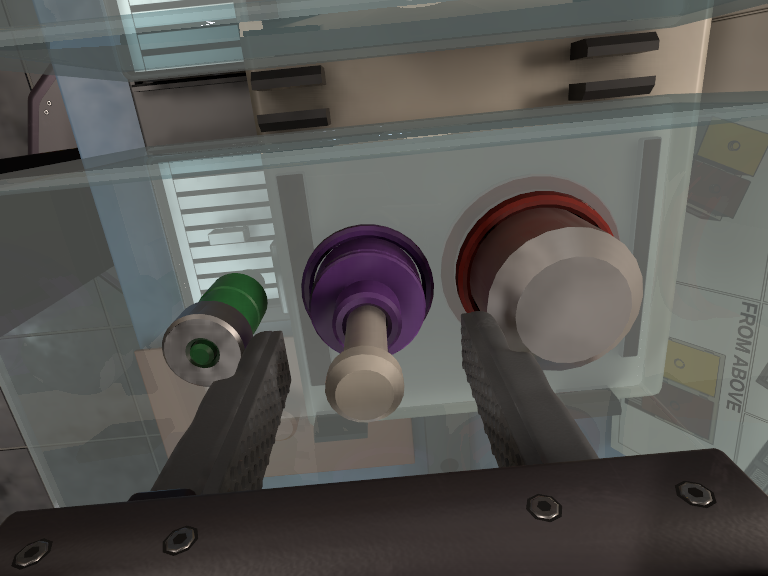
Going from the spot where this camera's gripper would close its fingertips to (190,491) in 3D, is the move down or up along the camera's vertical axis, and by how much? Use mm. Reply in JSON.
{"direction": "down", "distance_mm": 17}

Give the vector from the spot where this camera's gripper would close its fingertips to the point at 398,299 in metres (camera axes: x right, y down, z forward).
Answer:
(0.009, -0.016, 0.020)

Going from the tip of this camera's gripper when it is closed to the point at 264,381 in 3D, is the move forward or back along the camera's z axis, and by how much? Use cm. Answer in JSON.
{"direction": "back", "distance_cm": 3.1}

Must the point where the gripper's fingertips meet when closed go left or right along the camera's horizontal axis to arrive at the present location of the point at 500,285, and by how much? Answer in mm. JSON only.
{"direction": "right", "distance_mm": 44}

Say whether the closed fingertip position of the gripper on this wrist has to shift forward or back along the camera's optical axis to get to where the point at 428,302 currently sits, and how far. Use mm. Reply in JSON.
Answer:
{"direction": "forward", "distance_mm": 41}

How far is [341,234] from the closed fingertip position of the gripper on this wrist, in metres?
0.053

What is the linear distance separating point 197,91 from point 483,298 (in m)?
0.245

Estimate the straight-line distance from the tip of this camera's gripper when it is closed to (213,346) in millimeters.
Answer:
55

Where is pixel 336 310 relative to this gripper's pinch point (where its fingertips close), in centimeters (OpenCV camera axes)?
(-1.3, -1.2, 0.6)

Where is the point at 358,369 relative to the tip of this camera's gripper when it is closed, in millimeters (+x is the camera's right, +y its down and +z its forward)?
(-3, 1, -35)

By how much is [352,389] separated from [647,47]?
0.510ft

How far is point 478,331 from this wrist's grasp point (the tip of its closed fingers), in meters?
0.037

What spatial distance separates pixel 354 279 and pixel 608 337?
0.093 meters

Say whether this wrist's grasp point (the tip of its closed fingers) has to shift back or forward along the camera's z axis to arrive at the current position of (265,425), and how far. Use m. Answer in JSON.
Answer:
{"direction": "back", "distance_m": 0.035}

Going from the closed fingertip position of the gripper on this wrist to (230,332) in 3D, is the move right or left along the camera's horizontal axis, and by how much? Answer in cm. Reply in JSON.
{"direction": "left", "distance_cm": 4.8}

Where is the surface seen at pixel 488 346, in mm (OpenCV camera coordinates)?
(30, 17, 135)

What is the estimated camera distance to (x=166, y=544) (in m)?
0.066

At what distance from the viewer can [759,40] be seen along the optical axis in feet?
0.840

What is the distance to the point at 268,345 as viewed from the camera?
149 millimetres

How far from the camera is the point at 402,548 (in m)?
0.062
